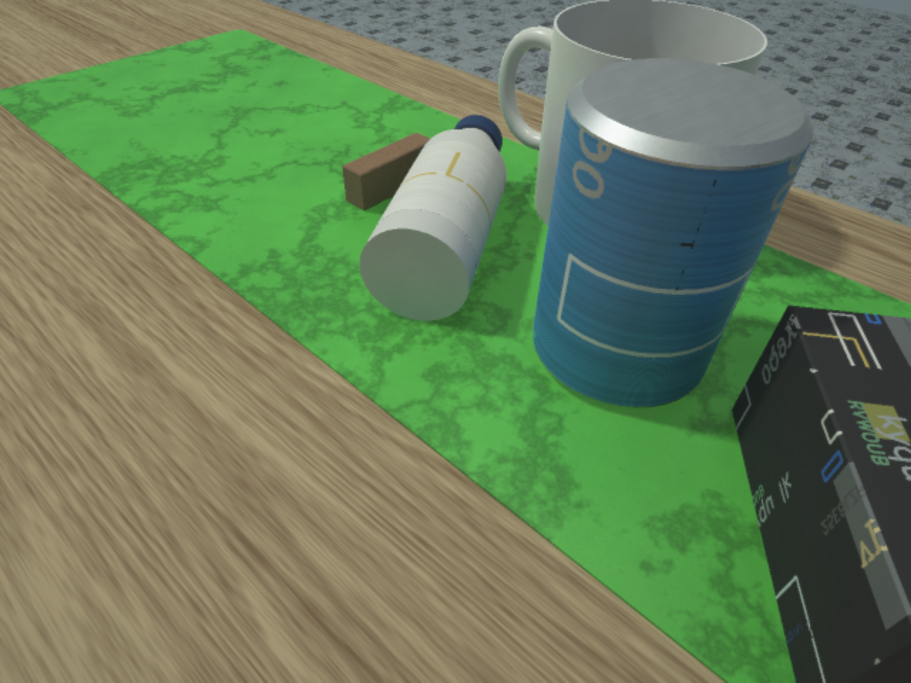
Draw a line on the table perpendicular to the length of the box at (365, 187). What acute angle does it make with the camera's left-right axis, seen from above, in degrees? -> 41
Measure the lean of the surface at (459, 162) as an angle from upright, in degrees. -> 77
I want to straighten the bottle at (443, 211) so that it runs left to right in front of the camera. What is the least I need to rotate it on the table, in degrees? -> 77
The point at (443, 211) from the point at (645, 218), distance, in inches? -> 4
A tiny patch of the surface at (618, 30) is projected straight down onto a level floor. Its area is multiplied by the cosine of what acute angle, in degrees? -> 90
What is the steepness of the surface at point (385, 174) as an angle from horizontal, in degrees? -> 90
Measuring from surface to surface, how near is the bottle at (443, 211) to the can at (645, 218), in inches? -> 1
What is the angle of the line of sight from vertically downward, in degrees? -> 46
